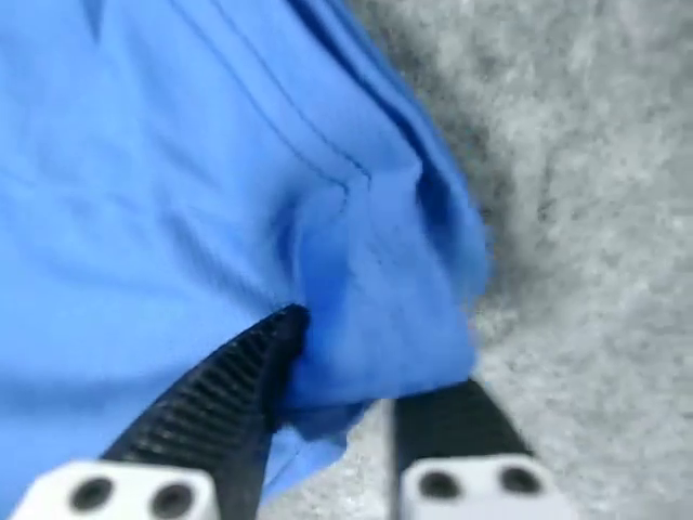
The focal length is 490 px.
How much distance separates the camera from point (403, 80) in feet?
0.31

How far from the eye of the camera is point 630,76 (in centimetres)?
8.8

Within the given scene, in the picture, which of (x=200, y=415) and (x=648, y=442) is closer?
(x=200, y=415)

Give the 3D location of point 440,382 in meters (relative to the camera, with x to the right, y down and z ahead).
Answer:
(0.020, 0.027, 0.101)

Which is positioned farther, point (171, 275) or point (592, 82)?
point (171, 275)

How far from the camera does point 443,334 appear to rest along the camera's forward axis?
0.339 feet

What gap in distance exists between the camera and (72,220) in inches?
4.64

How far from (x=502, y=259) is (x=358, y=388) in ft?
0.14

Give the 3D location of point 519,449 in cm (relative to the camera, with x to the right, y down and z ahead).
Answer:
(3.0, 3.3, 8.3)

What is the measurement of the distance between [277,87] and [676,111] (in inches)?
2.92

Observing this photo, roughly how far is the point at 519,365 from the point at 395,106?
0.215 ft

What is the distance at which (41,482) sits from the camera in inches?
2.89

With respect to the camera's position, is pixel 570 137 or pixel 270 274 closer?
pixel 570 137

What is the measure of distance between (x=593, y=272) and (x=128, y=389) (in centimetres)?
12.1

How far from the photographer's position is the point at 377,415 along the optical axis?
125 millimetres

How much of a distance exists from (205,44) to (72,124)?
36 mm

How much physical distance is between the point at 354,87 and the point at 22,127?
75 millimetres

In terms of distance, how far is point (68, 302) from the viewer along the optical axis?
5.03 inches

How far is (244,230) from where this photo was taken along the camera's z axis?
11.3 centimetres

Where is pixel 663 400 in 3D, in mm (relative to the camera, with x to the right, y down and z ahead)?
(75, 34, 114)

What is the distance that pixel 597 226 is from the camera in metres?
0.10
